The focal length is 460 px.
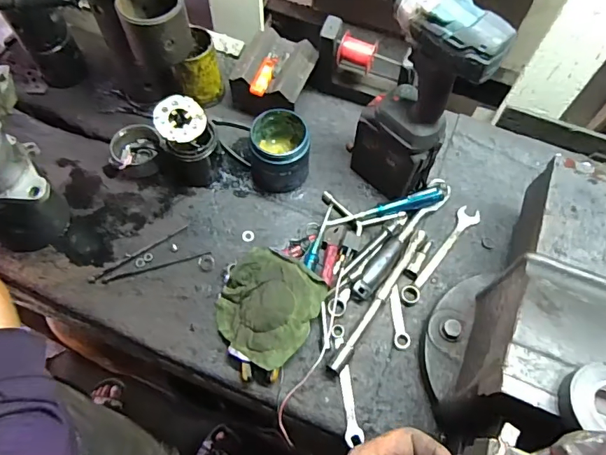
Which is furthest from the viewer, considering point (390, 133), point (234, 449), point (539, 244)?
point (234, 449)

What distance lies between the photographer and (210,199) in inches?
29.59

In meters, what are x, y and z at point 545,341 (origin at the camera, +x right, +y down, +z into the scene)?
(0.208, 0.098, 0.394)

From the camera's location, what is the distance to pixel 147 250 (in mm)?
709

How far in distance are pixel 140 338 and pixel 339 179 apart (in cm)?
39.7

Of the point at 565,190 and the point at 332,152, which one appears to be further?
the point at 332,152

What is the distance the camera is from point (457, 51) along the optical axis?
467 mm

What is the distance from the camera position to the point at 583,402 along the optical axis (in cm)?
34.3

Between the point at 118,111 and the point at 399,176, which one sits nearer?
the point at 399,176

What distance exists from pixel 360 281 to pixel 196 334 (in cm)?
24.8

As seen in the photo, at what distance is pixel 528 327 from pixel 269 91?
1.728ft

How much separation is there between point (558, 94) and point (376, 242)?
1.564ft

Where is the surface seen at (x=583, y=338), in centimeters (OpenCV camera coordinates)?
(24.5, 9.7, 40.1)

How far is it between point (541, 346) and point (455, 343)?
8.87 inches

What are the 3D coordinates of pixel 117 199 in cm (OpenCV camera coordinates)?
(-30.6, -4.6, 75.4)

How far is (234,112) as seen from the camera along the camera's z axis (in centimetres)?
82.2

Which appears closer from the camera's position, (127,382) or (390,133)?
(390,133)

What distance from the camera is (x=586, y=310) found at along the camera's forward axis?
0.43 metres

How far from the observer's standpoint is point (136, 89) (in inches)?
32.32

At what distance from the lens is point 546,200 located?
58.2 cm

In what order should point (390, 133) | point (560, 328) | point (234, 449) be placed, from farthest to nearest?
point (234, 449)
point (390, 133)
point (560, 328)

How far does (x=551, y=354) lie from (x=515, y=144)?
1.685 ft

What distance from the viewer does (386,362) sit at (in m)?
0.64
